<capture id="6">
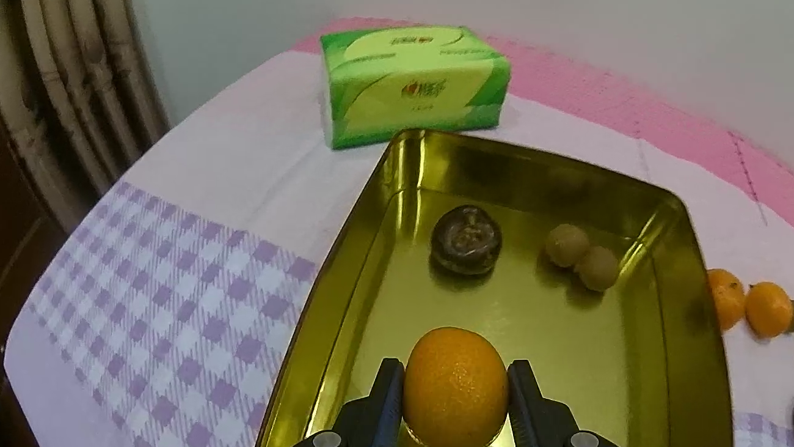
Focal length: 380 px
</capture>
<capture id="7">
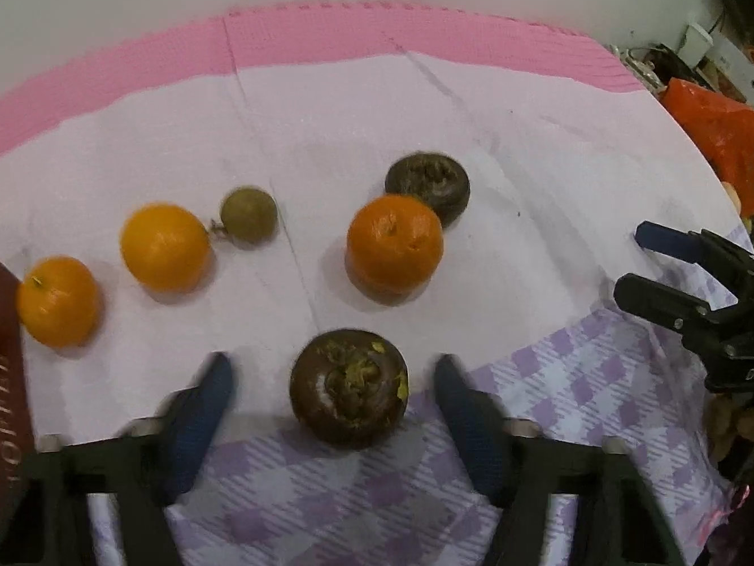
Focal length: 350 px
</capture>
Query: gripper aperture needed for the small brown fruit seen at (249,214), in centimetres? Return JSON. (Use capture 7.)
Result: {"answer_cm": 2.7}
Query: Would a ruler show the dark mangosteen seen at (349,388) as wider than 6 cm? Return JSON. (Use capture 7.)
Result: {"answer": false}
